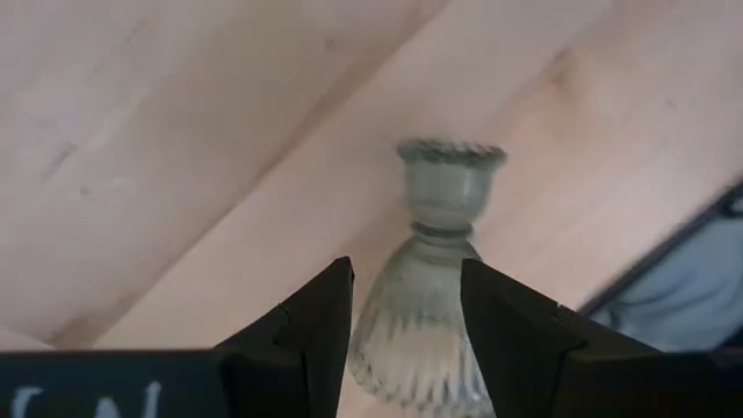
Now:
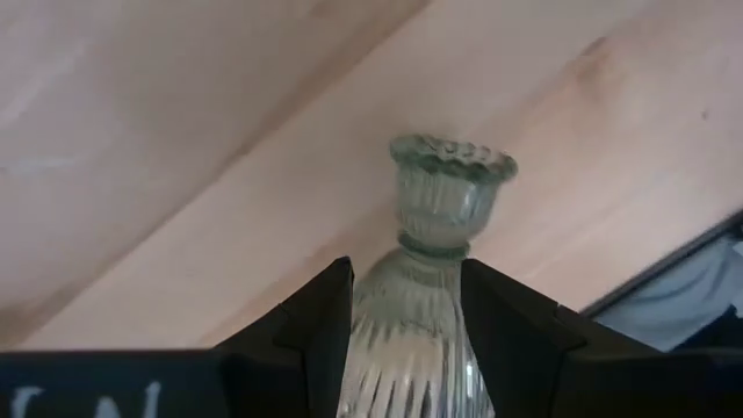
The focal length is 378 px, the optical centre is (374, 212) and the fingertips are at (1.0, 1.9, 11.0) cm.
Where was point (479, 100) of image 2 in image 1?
[471, 105]
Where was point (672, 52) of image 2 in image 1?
[630, 56]
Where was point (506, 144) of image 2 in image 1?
[499, 141]
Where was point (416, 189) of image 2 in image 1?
[422, 182]
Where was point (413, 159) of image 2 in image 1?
[418, 155]
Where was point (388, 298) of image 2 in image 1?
[405, 286]
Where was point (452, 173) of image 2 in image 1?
[451, 162]
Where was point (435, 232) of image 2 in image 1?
[442, 218]
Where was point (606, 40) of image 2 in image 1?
[572, 49]
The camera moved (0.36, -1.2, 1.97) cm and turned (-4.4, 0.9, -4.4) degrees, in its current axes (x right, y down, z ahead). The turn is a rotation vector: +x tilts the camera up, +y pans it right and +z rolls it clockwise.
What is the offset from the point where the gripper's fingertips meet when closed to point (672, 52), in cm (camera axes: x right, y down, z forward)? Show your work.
Match in image 1: (630, 56)
Lens distortion: small
Without the rotation = (630, 56) rotated by (4.4, -0.9, 4.4) degrees = (642, 44)
Shift in x = 642 - 672 = -30 px
Pixels from centre = 642 - 374 = 268 px
Depth = (focal length * move right - pixels from centre * move ahead) / shift = (378 * 0.36 - 268 * 1.97) / (-30) = (136.08 - 527.96) / (-30) = -391.88 / (-30) = 13.1 cm
Right of the camera ~ 10.5 cm
Down from the camera ~ -5.6 cm
Offset = (right, down, depth) - fingertips = (10.5, -5.6, 13.1) - (1.0, 1.9, 11.0) = (9.5, -7.5, 2.1) cm
Between the fingers? no
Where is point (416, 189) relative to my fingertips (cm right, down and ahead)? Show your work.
Match in image 1: (422, 182)
Lens distortion: small
Without the rotation = (422, 182) rotated by (4.4, -0.9, 4.4) degrees = (420, 156)
Shift in y = 156 - 189 = -33 px
Pixels from centre = 156 - 212 = -56 px
Depth = (focal length * move down - pixels from centre * move ahead) / shift = (378 * (-1.2) - (-56) * 1.97) / (-33) = (-453.6 - (-110.32)) / (-33) = -343.28 / (-33) = 10.4 cm
Right of the camera = (x - centre x) * depth / focal length = (416 - 374) * 10.4 / 378 = 1.2 cm
Down from the camera = (y - centre y) * depth / focal length = (189 - 212) * 10.4 / 378 = -0.6 cm
Offset = (right, down, depth) - fingertips = (1.2, -0.6, 10.4) - (1.0, 1.9, 11.0) = (0.2, -2.5, -0.6) cm
Between the fingers? no
